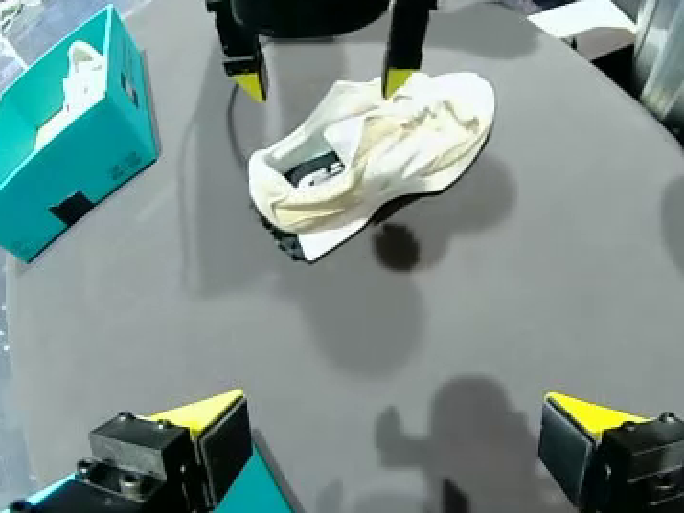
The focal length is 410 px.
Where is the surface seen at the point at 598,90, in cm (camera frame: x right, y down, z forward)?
(33.9, -23.1, 43.7)

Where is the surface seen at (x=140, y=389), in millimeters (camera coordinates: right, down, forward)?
(-230, 144, 397)

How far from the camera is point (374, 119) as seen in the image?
13.34 inches

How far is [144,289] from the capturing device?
448mm

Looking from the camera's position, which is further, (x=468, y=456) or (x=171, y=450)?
(x=468, y=456)

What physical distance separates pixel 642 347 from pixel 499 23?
1.682 ft

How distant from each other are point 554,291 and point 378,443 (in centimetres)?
21.8

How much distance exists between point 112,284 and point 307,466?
1.083 ft

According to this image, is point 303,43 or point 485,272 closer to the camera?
point 485,272

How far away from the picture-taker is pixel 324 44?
0.569 meters

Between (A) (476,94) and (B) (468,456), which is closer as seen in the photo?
(B) (468,456)

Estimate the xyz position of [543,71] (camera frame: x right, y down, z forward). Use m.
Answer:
(0.267, -0.259, 0.467)

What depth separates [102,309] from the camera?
0.451 metres

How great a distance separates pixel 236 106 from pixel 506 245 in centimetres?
41.4

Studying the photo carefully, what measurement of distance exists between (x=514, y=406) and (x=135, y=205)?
51.8 cm

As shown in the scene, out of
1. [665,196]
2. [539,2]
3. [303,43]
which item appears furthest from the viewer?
[539,2]

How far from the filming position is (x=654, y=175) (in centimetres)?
37.1

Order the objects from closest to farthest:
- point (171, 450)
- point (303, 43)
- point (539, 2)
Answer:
point (171, 450)
point (303, 43)
point (539, 2)

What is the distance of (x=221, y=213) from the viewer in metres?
0.467

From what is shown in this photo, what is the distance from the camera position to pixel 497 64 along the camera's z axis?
0.487m

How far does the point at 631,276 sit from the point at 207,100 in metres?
0.610

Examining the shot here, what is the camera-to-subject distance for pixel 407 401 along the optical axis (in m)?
0.339

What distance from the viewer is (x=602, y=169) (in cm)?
38.9
